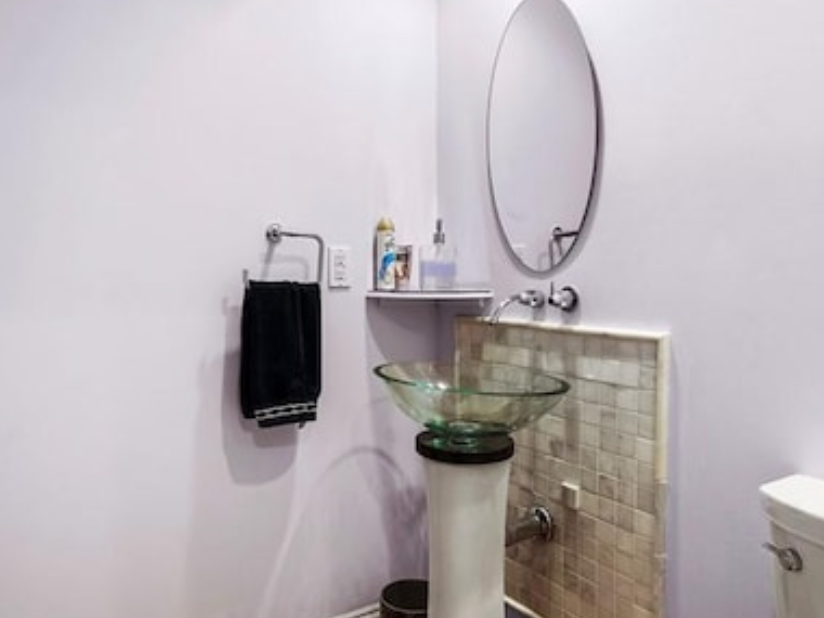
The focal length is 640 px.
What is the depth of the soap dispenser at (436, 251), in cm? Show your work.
Edge pixels: (438, 217), (438, 291)
Real size ≈ 22.9 cm
Size in pixels = 291 − 217 = 74 px
Depth = focal length × real size / size in pixels = 640 × 22.9 / 74 = 198.1 cm
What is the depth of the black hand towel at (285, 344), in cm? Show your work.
Edge pixels: (280, 280), (279, 426)
Real size ≈ 39.0 cm
Size in pixels = √((280 − 279)² + (426 − 280)²) = 146 px
Depth = focal length × real size / size in pixels = 640 × 39.0 / 146 = 171.0 cm
